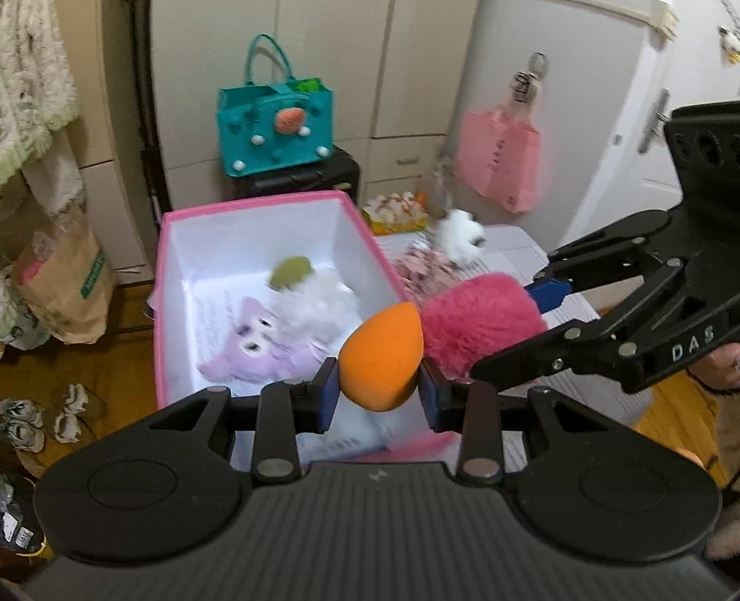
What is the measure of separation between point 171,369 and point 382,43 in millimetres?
1088

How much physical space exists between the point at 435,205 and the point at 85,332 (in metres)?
1.343

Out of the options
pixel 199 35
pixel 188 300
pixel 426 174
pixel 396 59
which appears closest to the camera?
pixel 188 300

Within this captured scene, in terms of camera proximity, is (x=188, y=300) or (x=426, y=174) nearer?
(x=188, y=300)

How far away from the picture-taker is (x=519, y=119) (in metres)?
0.916

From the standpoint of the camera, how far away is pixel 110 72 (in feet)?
2.158

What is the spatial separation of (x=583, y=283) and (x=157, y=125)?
1.028 metres

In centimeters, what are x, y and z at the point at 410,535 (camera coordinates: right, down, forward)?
(0.6, 3.6, 4.4)

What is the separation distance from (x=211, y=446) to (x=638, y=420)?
524 mm

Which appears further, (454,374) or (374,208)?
(374,208)

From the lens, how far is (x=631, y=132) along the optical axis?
673 mm

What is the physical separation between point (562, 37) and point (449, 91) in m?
0.516

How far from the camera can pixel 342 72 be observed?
910 mm

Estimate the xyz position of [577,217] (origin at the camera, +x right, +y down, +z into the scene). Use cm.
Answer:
(60.3, -23.5, 87.1)

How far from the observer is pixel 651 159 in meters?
0.770

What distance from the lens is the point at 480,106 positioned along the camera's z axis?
108.6cm

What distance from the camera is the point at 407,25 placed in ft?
2.829

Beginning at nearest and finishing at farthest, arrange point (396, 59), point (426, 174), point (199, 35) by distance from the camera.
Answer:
point (199, 35) < point (396, 59) < point (426, 174)

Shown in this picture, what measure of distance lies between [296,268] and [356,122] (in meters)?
0.874

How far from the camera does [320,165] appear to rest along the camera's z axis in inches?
36.31

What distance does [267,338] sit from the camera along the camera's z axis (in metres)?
0.324

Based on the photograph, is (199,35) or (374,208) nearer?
(199,35)

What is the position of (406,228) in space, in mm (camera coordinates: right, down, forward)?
(144, -286, 1372)
